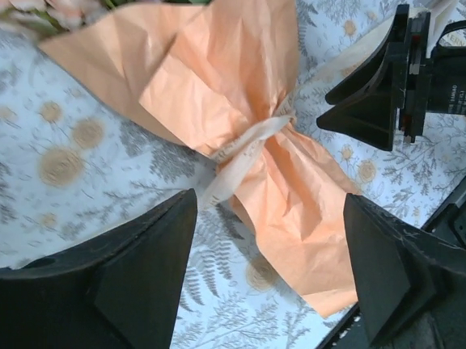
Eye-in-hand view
the beige printed ribbon seen at (241, 151) left/right of gripper: Left
the beige printed ribbon seen at (241, 151) approach depth from fingertips: 13.4 cm
